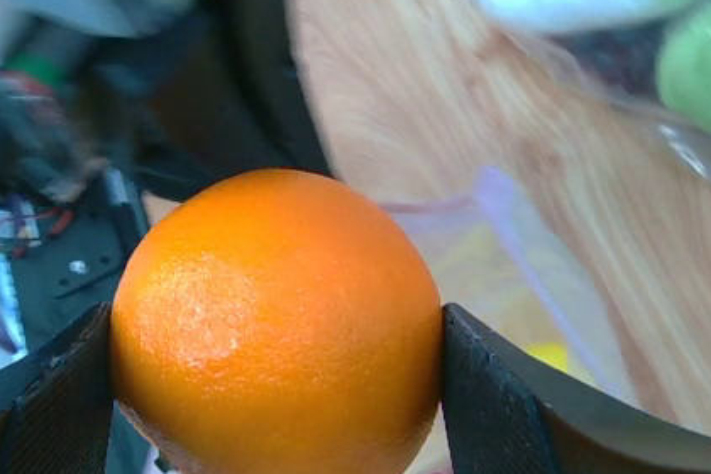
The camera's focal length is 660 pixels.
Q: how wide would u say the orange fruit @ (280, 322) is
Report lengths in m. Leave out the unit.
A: 0.070
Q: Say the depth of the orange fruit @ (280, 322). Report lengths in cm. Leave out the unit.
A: 11.8
